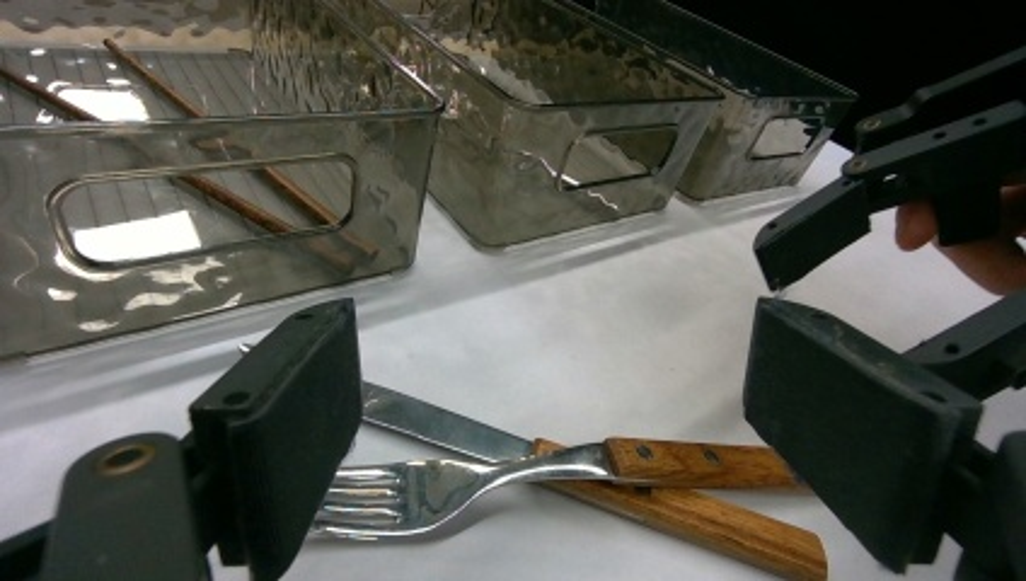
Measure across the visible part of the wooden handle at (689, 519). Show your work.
Real size: about 1.5 cm
Edge pixels: (682, 539), (699, 494)
Size in the image = sqrt((699 - 682)^2 + (539 - 494)^2) = 48 px
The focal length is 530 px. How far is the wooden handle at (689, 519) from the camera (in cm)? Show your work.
Distance from the camera = focal length * real size / size in the image = 530 * 1.5 / 48 = 16.6 cm
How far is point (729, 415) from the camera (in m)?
0.213
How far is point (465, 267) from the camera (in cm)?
24.7
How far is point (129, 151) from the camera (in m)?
0.137
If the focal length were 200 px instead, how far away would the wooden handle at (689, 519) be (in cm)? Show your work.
Distance from the camera = focal length * real size / size in the image = 200 * 1.5 / 48 = 6.2 cm
